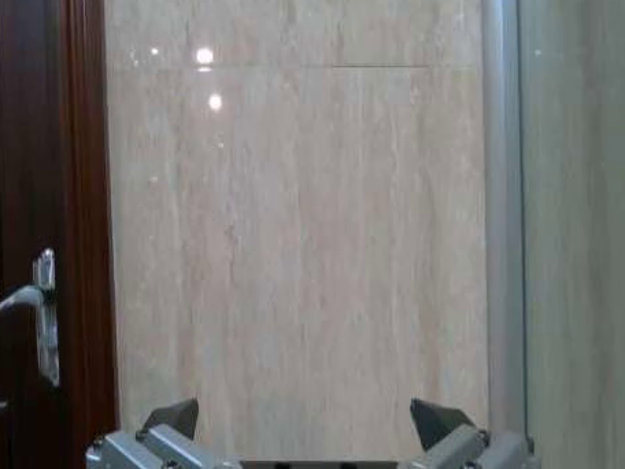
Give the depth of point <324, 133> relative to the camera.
roughly 24.1 in
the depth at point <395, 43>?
roughly 25.0 in
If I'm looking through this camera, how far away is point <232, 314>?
roughly 23.1 in
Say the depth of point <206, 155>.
roughly 23.0 in
